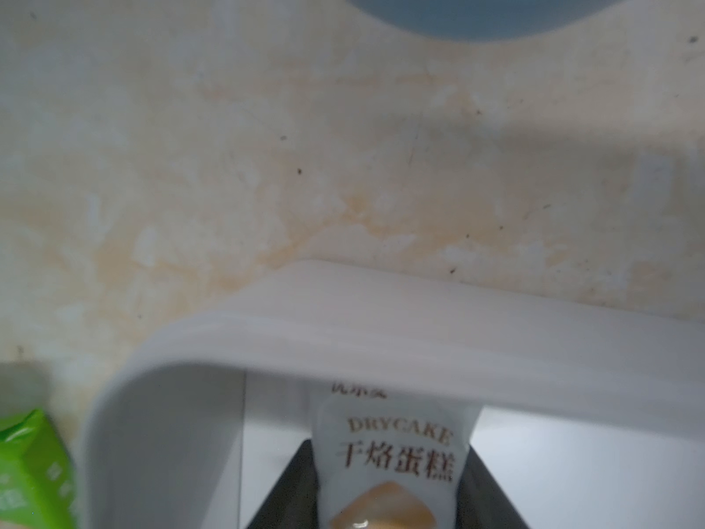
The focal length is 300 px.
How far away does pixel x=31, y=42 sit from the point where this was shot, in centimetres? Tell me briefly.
The camera sees pixel x=31, y=42 at a depth of 8.7 cm.
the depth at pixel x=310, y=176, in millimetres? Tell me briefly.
Seen from the camera, pixel x=310, y=176 lies at a depth of 85 mm.
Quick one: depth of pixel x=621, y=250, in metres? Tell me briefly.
The camera sees pixel x=621, y=250 at a depth of 0.079 m.
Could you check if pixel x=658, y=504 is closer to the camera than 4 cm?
No.
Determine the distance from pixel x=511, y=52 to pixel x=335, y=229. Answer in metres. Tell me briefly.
Going straight from pixel x=511, y=52 to pixel x=335, y=229 covers 0.062 m.
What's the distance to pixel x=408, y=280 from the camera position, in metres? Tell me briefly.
Looking through the camera, pixel x=408, y=280 is about 0.084 m away.
